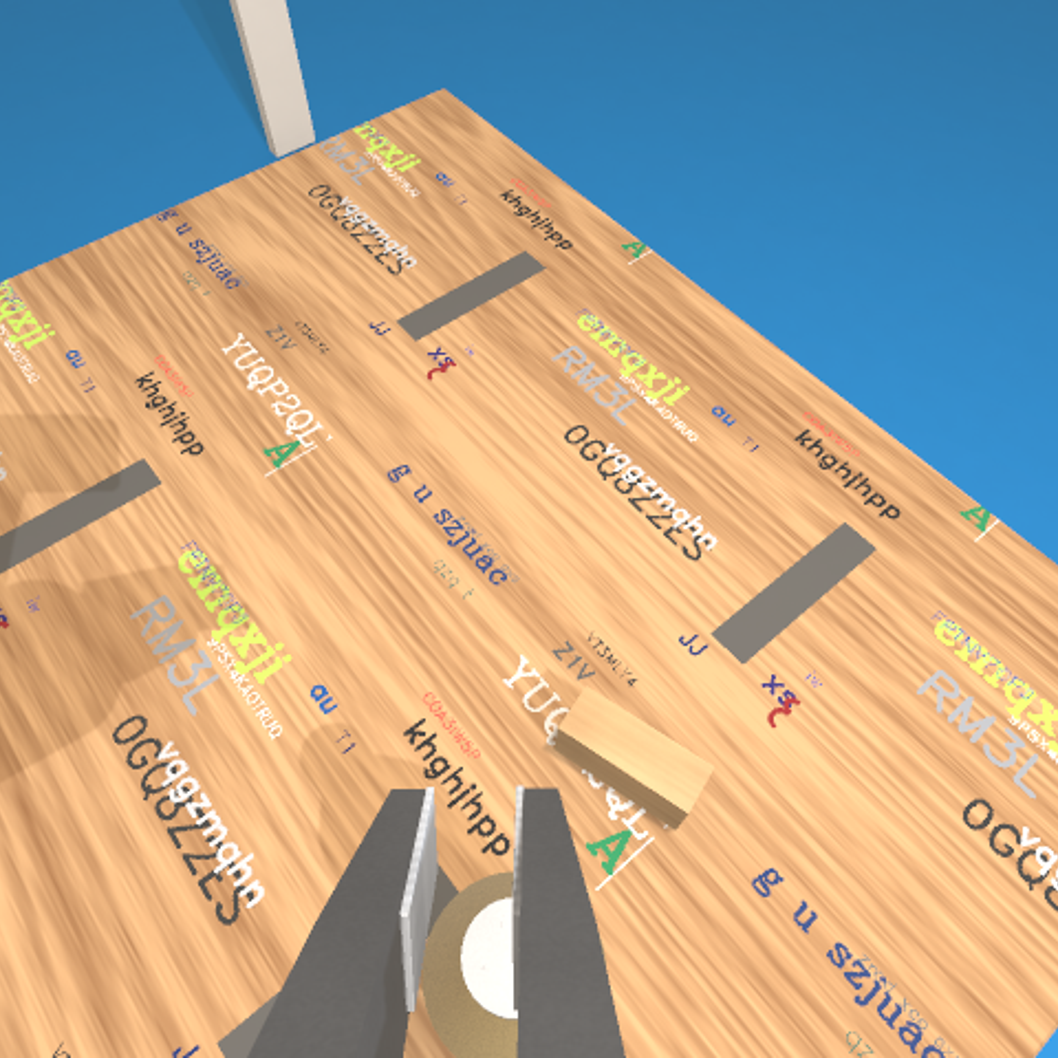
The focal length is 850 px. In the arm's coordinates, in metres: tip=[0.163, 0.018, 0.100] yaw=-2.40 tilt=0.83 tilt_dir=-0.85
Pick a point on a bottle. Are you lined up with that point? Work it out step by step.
Bottle: at (479, 970)
Spot straight below the gripper: (491, 919)
Error right in the image ≈ -0.003 m
Error up in the image ≈ -0.012 m
Image right, in the arm's axes = (cos(yaw), sin(yaw)) = (cos(-2.40), sin(-2.40)) = (-0.737, -0.675)
Image up, in the arm's axes = (-sin(yaw), cos(yaw)) = (0.675, -0.737)
Move = error right · image right + error up · image up = -0.003 · (-0.737, -0.675) + (-0.012) · (0.675, -0.737) = (-0.006, 0.011) m
Goal = tip + move = (0.163, 0.018) + (-0.006, 0.011) = (0.157, 0.029) m
Length of the move = √((-0.006)² + 0.011²) = 0.013 m
Lined up (within 0.02 m)? 0.013 < 0.02, so yes
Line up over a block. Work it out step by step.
Block: at (631, 757)
Spot straight below the gripper: (491, 919)
Error right in the image ≈ 0.061 m
Error up in the image ≈ 0.085 m
Image right, in the arm's axes = (cos(yaw), sin(yaw)) = (cos(-2.40), sin(-2.40)) = (-0.737, -0.675)
Image up, in the arm's axes = (-sin(yaw), cos(yaw)) = (0.675, -0.737)
Move = error right · image right + error up · image up = 0.061 · (-0.737, -0.675) + 0.085 · (0.675, -0.737) = (0.012, -0.104) m
Goal = tip + move = (0.163, 0.018) + (0.012, -0.104) = (0.175, -0.086) m
Length of the move = √(0.012² + (-0.104)²) = 0.105 m
Lined up before the move (within 0.02 m)? 0.105 ≥ 0.02, so no
